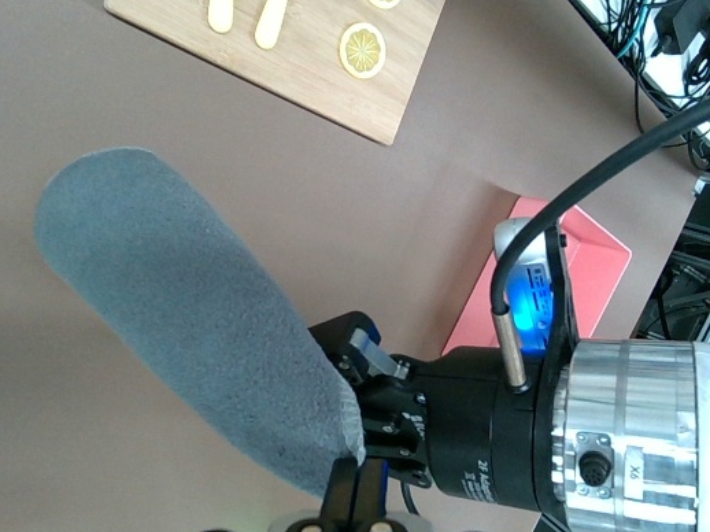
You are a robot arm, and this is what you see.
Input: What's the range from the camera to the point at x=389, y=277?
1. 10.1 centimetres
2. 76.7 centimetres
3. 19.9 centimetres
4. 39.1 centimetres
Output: 2
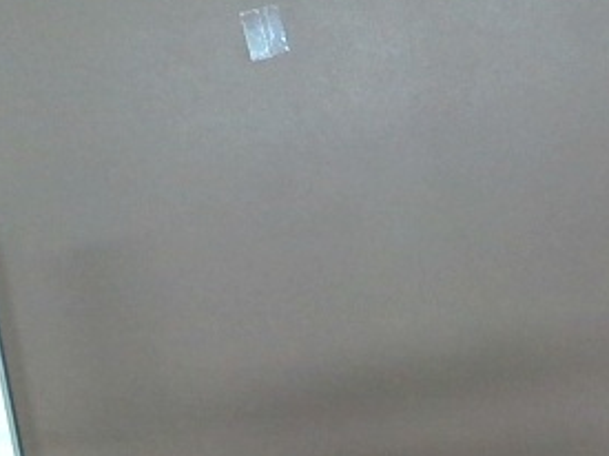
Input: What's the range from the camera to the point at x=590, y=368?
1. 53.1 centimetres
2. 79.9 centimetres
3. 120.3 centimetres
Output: 1
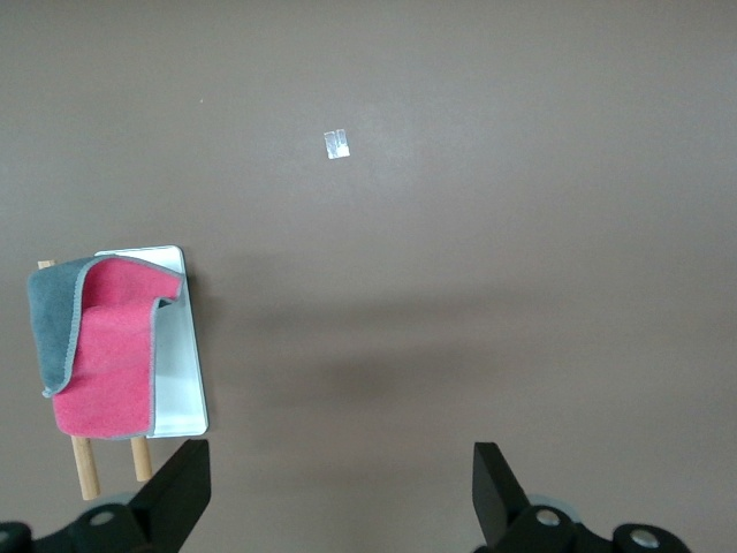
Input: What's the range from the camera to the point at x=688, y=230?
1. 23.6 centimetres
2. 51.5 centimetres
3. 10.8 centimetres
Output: 2
